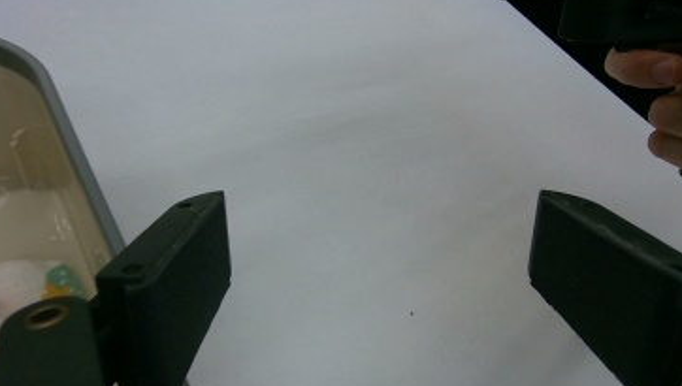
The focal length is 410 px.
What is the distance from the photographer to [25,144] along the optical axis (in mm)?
208

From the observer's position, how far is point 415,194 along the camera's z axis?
32.4 cm

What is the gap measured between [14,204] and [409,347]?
23.4cm

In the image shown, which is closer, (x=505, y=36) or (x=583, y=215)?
(x=583, y=215)

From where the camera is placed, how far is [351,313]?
0.25 metres

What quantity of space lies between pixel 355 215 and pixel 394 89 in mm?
164

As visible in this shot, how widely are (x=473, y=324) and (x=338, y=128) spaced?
180 mm

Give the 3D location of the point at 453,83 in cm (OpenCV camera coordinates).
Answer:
(12.2, -11.9, 43.9)

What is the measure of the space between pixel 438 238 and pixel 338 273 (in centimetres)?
8.8

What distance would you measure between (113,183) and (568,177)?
39.7 cm

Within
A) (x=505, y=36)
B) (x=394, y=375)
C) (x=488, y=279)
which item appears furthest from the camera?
(x=505, y=36)

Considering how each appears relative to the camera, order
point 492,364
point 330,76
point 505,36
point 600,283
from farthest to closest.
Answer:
point 505,36
point 330,76
point 492,364
point 600,283

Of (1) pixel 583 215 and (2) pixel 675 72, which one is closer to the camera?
(1) pixel 583 215

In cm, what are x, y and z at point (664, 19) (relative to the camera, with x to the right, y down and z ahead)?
(9.6, -5.2, 11.8)

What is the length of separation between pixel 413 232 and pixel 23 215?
0.776 ft

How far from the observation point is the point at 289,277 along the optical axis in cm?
24.9

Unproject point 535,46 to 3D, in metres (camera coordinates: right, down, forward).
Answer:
(0.281, -0.212, 0.576)

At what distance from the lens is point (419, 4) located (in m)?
0.53

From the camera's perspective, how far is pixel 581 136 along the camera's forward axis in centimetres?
46.3

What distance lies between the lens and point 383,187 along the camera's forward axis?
1.042 ft

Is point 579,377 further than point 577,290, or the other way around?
point 579,377

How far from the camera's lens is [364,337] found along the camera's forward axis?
0.24 metres

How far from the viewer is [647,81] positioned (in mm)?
188
